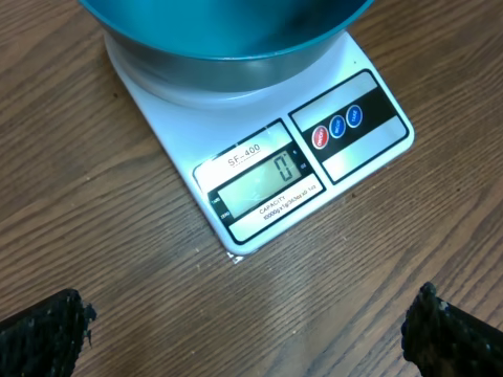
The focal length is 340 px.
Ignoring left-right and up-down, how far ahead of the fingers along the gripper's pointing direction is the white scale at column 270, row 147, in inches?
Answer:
Roughly 5.4 in ahead of the tips.
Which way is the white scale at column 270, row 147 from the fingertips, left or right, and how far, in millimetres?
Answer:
12 mm to the right or so.
